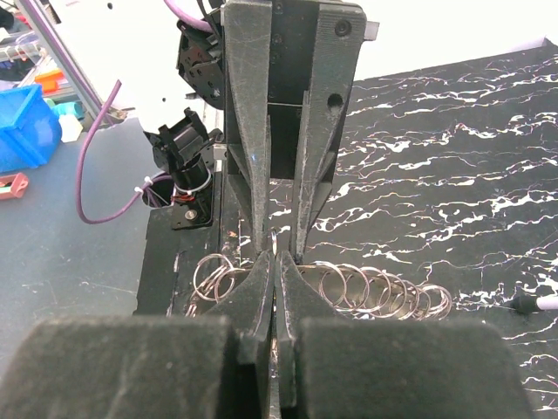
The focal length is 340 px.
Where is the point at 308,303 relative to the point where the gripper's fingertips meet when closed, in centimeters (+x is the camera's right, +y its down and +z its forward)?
(0.9, 0.3, -6.2)

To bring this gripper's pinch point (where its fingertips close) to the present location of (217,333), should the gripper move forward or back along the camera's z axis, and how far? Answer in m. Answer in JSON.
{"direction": "back", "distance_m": 0.116}

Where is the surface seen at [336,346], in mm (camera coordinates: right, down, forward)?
(5, 12, 32)

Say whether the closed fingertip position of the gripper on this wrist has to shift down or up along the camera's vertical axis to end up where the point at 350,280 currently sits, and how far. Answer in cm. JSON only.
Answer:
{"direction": "down", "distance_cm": 6.9}

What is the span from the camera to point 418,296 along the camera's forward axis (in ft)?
1.329

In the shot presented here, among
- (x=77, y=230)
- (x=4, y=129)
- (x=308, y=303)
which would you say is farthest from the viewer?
(x=4, y=129)

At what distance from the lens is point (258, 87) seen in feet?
0.526

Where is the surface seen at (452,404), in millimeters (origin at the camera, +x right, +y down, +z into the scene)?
(15, 16, 28)

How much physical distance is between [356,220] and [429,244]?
4.24 inches

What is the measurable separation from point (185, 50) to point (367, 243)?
33.9cm

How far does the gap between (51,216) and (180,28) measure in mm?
511

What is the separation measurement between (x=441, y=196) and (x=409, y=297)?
192 mm

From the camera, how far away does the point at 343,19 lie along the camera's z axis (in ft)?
0.500

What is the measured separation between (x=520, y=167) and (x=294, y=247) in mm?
537

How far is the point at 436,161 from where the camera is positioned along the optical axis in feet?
1.866

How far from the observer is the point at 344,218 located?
52.3 cm

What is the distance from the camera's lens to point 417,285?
43.8 centimetres

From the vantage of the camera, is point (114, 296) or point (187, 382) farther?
point (114, 296)

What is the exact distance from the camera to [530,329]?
1.259 feet

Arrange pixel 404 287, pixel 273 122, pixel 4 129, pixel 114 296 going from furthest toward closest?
pixel 4 129 > pixel 114 296 > pixel 404 287 > pixel 273 122

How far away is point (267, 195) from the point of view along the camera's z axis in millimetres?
159

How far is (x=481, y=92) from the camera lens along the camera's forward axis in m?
0.666

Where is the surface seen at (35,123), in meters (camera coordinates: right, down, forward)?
(-0.520, -0.190, 0.720)

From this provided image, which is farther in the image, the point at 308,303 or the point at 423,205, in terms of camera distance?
the point at 423,205

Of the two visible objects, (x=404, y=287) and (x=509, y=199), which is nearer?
(x=404, y=287)

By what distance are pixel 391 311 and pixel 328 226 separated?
6.28 inches

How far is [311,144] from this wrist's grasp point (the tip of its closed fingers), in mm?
55
